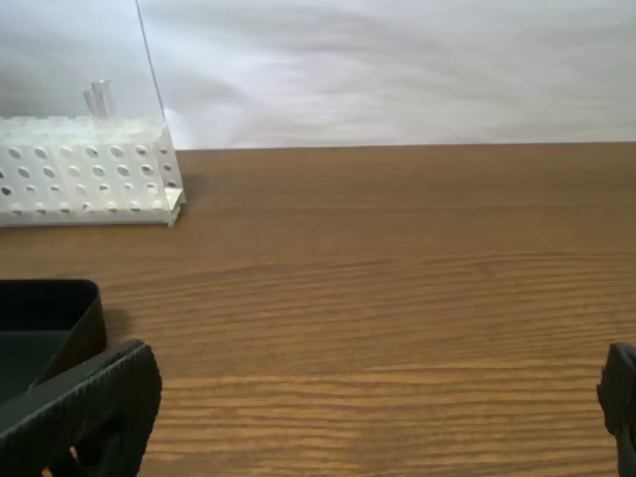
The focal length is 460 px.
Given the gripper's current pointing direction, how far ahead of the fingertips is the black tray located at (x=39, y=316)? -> around 184 mm
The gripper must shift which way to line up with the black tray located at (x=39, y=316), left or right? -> left
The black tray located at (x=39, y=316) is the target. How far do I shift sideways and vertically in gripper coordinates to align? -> 251 mm left, 140 mm down
